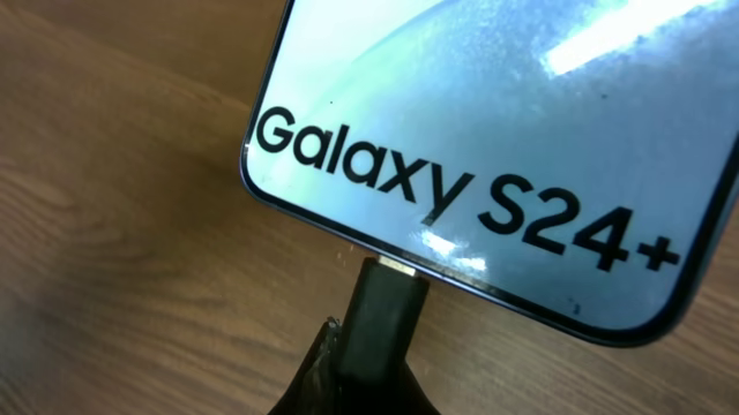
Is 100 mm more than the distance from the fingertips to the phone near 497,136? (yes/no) Yes
